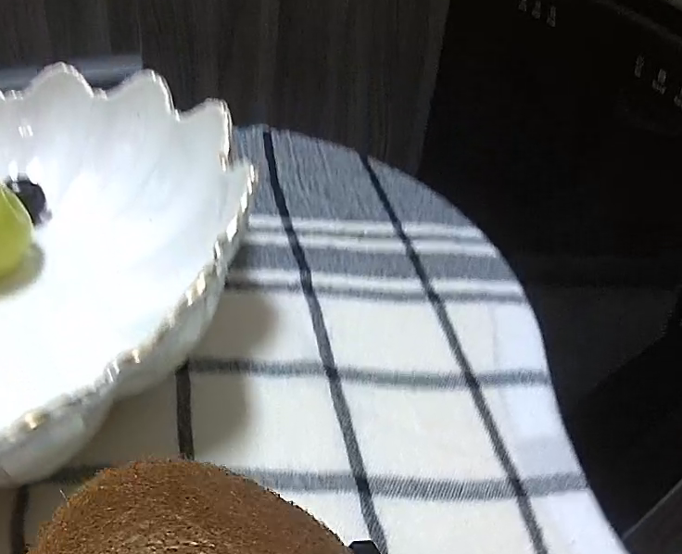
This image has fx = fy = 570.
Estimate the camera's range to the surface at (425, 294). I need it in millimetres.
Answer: It's about 287 millimetres away.
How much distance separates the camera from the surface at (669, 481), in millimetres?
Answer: 396 millimetres, roughly.
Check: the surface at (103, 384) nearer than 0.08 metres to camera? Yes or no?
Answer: No
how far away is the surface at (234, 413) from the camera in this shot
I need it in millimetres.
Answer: Its depth is about 210 millimetres.
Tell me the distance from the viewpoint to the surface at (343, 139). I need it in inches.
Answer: Somewhere near 33.6 inches.
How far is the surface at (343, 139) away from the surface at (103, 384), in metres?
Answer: That's roughly 0.757 metres.
